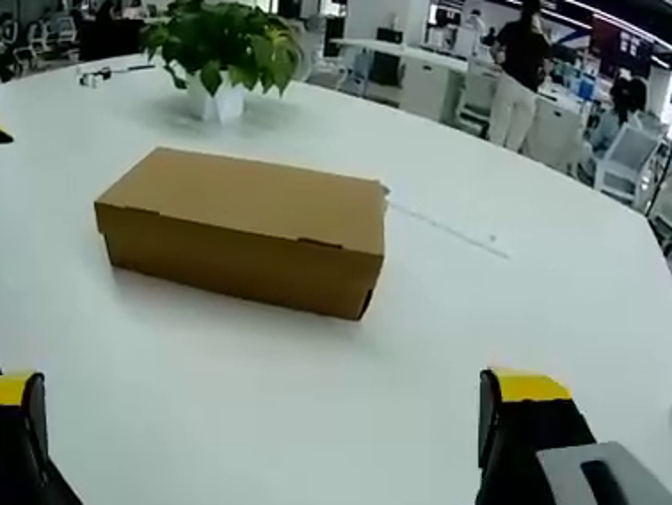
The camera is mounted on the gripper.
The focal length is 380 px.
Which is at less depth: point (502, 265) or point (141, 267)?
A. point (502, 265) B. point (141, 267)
B
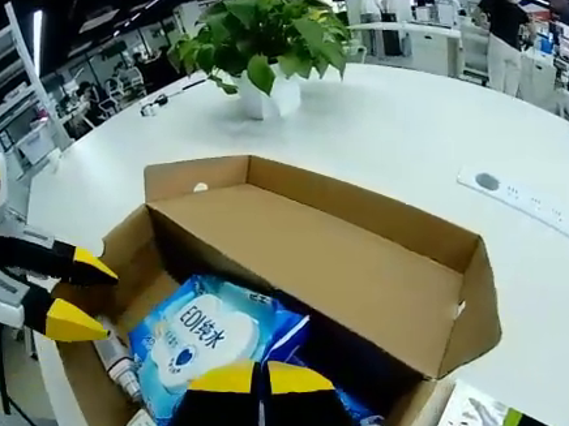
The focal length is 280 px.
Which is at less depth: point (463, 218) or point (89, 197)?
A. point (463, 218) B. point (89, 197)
A
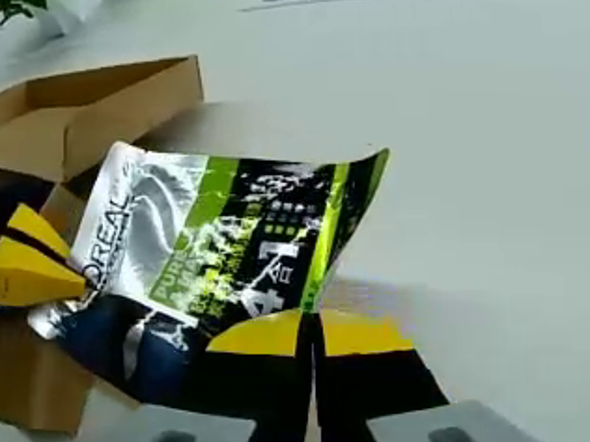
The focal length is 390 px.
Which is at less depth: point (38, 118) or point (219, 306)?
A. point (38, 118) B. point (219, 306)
B
